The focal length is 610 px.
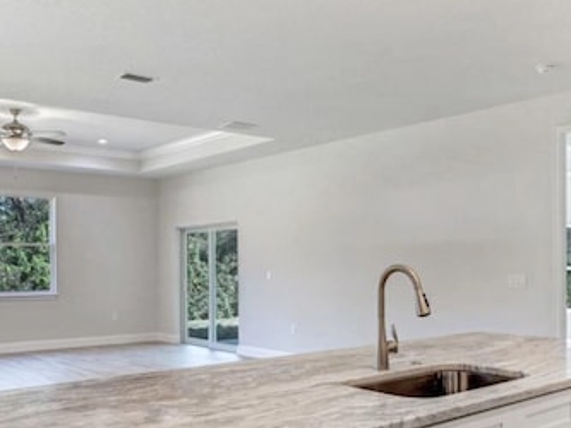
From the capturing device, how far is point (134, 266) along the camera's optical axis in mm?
9769

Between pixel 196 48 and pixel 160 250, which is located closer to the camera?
pixel 196 48

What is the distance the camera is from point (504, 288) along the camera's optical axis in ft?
17.8

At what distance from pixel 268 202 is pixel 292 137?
1.38 m

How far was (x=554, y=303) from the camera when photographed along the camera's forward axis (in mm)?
5055

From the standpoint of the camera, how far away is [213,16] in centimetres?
355

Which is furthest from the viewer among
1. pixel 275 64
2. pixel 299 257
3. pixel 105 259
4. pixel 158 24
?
pixel 105 259

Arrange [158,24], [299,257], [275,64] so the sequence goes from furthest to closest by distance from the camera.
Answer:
[299,257] > [275,64] > [158,24]

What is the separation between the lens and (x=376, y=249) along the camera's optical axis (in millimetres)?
6627

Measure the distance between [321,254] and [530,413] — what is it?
534 centimetres

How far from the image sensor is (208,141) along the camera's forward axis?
8.00 metres

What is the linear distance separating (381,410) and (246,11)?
254 cm

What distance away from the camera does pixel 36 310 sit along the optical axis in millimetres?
8731

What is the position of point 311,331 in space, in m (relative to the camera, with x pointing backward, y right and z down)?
(-7.30, 0.31, 1.44)

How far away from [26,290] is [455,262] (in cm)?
620

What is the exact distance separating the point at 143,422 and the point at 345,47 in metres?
3.11

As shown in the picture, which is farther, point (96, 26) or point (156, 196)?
point (156, 196)

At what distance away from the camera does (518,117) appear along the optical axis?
5.47 m

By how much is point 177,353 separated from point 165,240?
7.20 ft

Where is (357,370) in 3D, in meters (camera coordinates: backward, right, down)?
(-2.21, 0.27, 0.59)

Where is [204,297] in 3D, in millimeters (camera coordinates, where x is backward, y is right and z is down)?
(-9215, -1246, 1290)

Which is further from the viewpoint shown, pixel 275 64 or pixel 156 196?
pixel 156 196

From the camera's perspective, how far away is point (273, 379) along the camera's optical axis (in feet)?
6.66
